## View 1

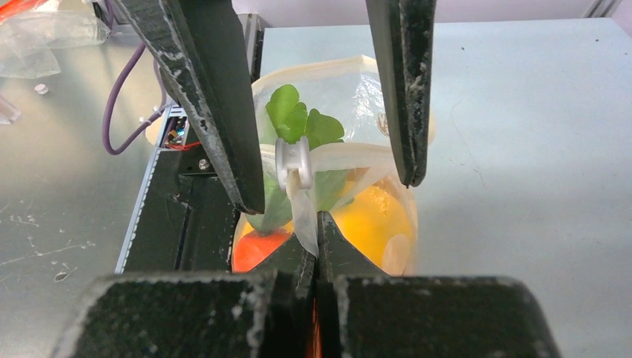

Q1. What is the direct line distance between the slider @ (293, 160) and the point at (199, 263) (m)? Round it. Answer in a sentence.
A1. From the slider @ (293, 160) to the point at (199, 263) it is 0.29 metres.

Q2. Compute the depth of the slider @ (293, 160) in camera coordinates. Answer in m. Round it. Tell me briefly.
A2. The depth of the slider @ (293, 160) is 0.12 metres.

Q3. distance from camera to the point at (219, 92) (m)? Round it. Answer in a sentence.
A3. In camera coordinates, the point at (219, 92) has a depth of 0.08 metres.

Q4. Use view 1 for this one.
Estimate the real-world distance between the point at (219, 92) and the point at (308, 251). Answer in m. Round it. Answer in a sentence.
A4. The distance of the point at (219, 92) from the point at (308, 251) is about 0.05 metres.

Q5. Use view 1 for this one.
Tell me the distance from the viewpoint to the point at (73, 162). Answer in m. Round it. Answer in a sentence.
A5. The point at (73, 162) lies at roughly 0.45 metres from the camera.

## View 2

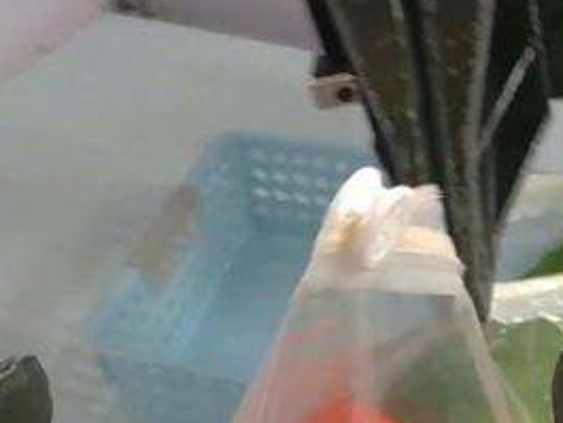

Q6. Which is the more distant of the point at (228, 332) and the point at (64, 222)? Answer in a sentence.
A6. Looking at the point at (228, 332) and the point at (64, 222), the one further back is the point at (64, 222).

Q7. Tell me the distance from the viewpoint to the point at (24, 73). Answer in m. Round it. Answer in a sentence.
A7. The estimated depth of the point at (24, 73) from the camera is 0.89 metres.

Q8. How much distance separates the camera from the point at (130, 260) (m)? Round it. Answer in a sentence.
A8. The point at (130, 260) lies at roughly 0.53 metres from the camera.

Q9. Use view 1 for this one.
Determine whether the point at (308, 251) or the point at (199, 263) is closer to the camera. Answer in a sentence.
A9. Of the point at (308, 251) and the point at (199, 263), the one in front from the camera's view is the point at (308, 251).

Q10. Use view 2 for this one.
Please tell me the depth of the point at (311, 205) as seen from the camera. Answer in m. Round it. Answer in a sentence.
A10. The image puts the point at (311, 205) at a depth of 0.64 metres.

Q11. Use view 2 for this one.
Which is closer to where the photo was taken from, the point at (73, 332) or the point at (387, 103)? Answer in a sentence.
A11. Of the point at (73, 332) and the point at (387, 103), the shallower in depth is the point at (387, 103).

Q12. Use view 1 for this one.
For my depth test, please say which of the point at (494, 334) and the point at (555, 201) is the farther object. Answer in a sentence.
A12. Of the point at (494, 334) and the point at (555, 201), the more distant from the viewpoint is the point at (555, 201).

